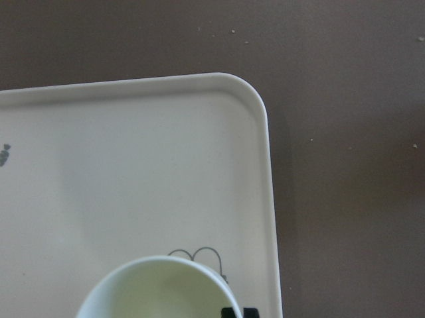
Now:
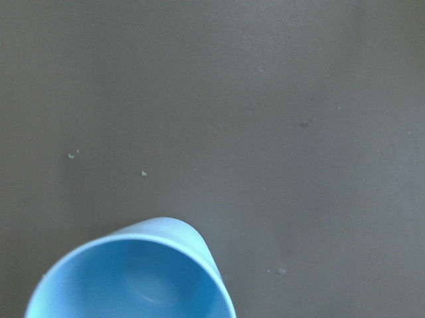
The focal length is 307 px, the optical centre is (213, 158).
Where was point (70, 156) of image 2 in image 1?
[420, 39]
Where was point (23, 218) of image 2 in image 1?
[388, 99]
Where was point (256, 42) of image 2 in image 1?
out of view
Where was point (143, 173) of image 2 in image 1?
out of view
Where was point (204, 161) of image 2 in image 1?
out of view
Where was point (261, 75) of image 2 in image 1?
out of view
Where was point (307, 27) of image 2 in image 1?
out of view
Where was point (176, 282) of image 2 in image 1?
out of view
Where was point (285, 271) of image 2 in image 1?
out of view
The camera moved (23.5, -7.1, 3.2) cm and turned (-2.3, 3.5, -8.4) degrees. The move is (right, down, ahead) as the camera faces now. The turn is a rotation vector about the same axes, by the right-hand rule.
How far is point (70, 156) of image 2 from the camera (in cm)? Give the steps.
Match in image 1: (420, 39)
Lens distortion: small
With the camera's turn undone = (420, 39) rotated by (2.3, -3.5, 8.4) degrees = (412, 59)
Disparity in x = 412 - 70 = 342 px
Pixels from centre = 412 - 213 = 199 px
Depth = (focal length * move right - pixels from centre * move ahead) / disparity = (307 * 23.5 - 199 * 3.2) / 342 = (7214.5 - 636.8) / 342 = 6577.7 / 342 = 19.2 cm
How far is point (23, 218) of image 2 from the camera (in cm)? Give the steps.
Match in image 1: (388, 99)
Lens distortion: small
With the camera's turn undone = (388, 99) rotated by (2.3, -3.5, 8.4) degrees = (372, 113)
Disparity in x = 372 - 23 = 349 px
Pixels from centre = 372 - 213 = 159 px
Depth = (focal length * move right - pixels from centre * move ahead) / disparity = (307 * 23.5 - 159 * 3.2) / 349 = (7214.5 - 508.8) / 349 = 6705.7 / 349 = 19.2 cm
